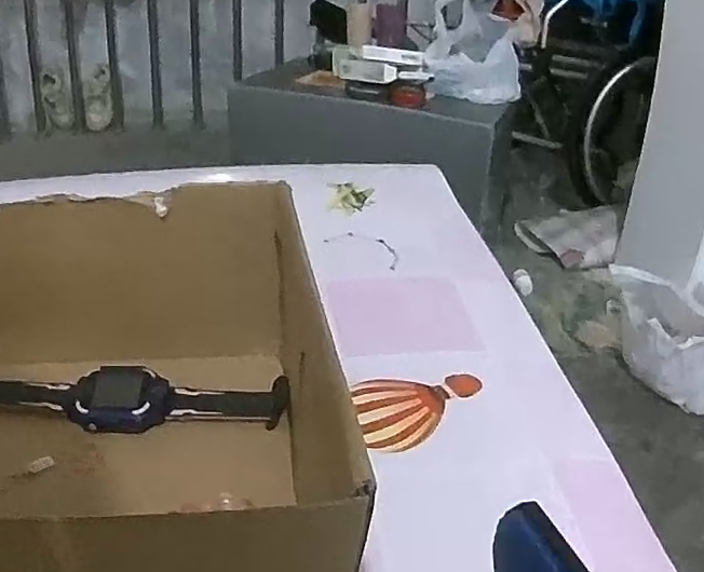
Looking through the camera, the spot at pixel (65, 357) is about 38.0 centimeters away.
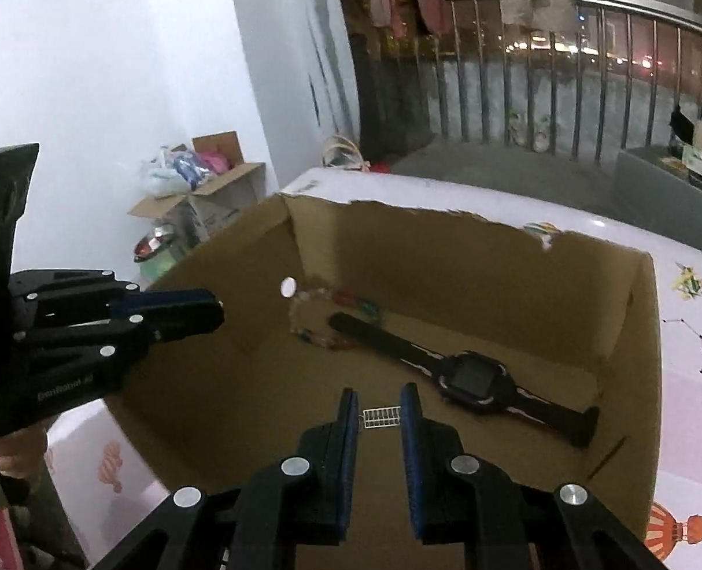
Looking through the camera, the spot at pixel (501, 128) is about 195.7 centimeters away.
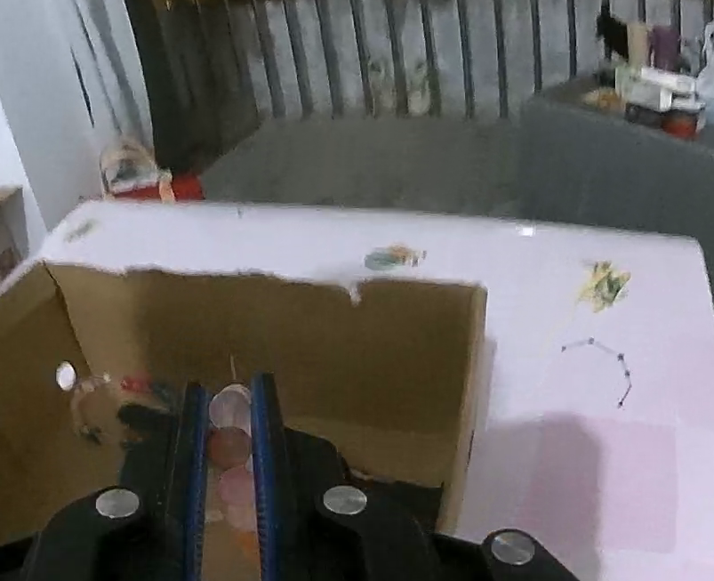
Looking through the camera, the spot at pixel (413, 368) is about 30.8 centimeters away.
